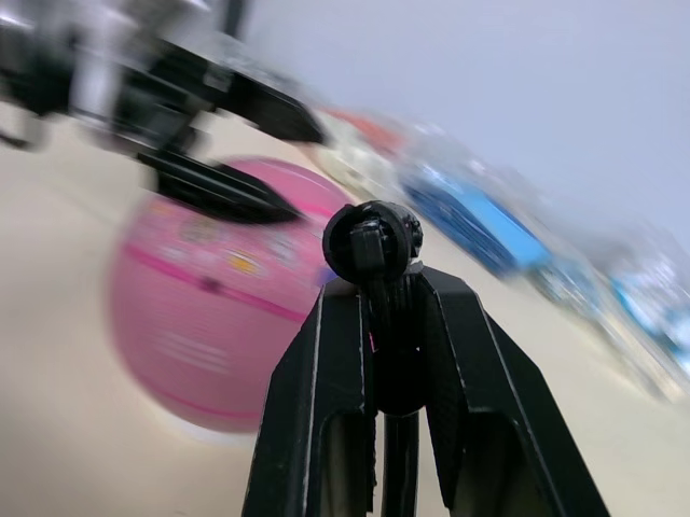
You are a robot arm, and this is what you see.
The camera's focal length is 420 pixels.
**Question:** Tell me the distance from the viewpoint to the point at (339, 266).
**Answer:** Approx. 8.4 centimetres.

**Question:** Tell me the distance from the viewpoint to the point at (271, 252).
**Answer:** Approx. 20.9 centimetres.

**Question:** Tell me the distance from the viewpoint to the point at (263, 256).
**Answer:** Approx. 20.7 centimetres.

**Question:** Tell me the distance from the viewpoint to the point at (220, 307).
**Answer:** Approx. 20.2 centimetres.

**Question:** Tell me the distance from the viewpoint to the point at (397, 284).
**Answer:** Approx. 8.4 centimetres.

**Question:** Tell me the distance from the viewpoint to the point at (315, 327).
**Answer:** Approx. 7.3 centimetres.

